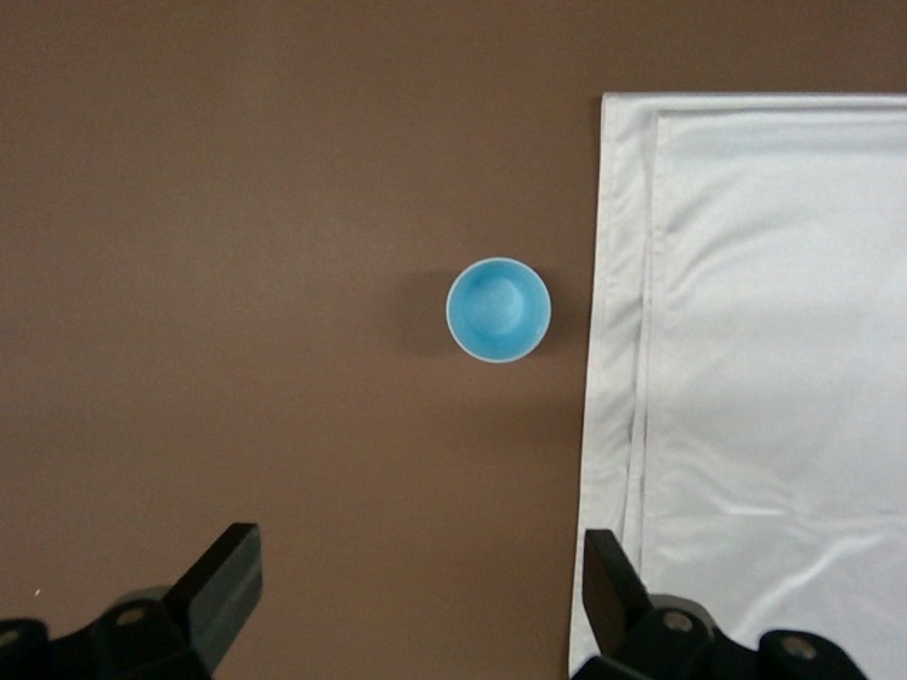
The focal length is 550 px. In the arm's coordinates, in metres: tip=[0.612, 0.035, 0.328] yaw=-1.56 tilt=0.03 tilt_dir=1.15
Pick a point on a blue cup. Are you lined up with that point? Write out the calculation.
Blue cup: at (499, 303)
Going straight down, the gripper lands at: (458, 387)
Error right in the picture ≈ 0.038 m
Error up in the picture ≈ 0.075 m
Picture right, in the arm's axes = (cos(yaw), sin(yaw)) = (cos(-1.56), sin(-1.56)) = (0.011, -1.000)
Picture up, in the arm's axes = (-sin(yaw), cos(yaw)) = (1.000, 0.011)
Move = error right × picture right + error up × picture up = 0.038 × (0.011, -1.000) + 0.075 × (1.000, 0.011) = (0.075, -0.037) m
New position = tip + move = (0.612, 0.035) + (0.075, -0.037) = (0.687, -0.002) m
Length of the move = √(0.075² + (-0.037)²) = 0.084 m
Lined up (within 0.02 m)? 0.084 ≥ 0.02, so no
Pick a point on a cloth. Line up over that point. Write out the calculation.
Cloth: at (744, 468)
Going straight down, the gripper lands at: (458, 387)
Error right in the picture ≈ 0.257 m
Error up in the picture ≈ -0.079 m
Picture right, in the arm's axes = (cos(yaw), sin(yaw)) = (cos(-1.56), sin(-1.56)) = (0.011, -1.000)
Picture up, in the arm's axes = (-sin(yaw), cos(yaw)) = (1.000, 0.011)
Move = error right × picture right + error up × picture up = 0.257 × (0.011, -1.000) + (-0.079) × (1.000, 0.011) = (-0.076, -0.258) m
New position = tip + move = (0.612, 0.035) + (-0.076, -0.258) = (0.536, -0.223) m
Length of the move = √((-0.076)² + (-0.258)²) = 0.269 m
Lined up before the move (within 0.02 m)? 0.269 ≥ 0.02, so no
